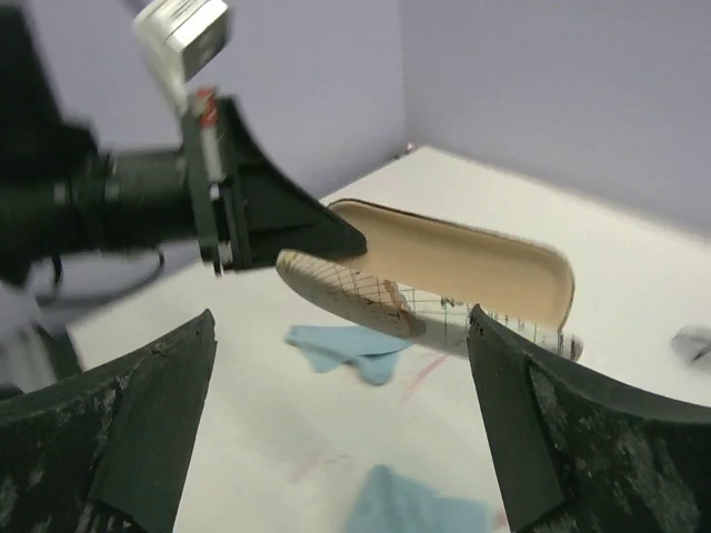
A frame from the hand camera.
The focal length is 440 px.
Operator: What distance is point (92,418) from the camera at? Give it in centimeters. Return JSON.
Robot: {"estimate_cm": 8.0}
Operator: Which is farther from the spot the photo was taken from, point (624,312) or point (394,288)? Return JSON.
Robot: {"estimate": "point (624,312)"}
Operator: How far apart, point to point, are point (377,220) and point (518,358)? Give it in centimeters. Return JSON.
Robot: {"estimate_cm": 18.3}
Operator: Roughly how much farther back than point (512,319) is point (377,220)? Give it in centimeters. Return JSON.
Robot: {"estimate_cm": 6.9}
